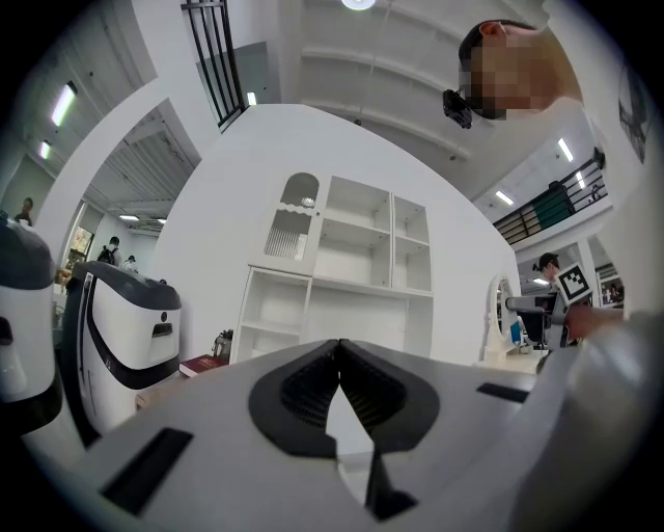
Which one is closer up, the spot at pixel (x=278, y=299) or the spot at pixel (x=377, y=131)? That would be the spot at pixel (x=278, y=299).
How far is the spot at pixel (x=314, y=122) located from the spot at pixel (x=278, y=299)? The distance is about 201.3 cm.
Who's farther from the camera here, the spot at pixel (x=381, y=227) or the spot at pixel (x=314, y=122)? The spot at pixel (x=314, y=122) is more distant.
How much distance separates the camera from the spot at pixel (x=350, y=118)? 344.5 cm.
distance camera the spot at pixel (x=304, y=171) Estimated at 83.8 cm.
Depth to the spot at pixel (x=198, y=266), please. The spot at pixel (x=198, y=266) sits about 89.7 cm away.
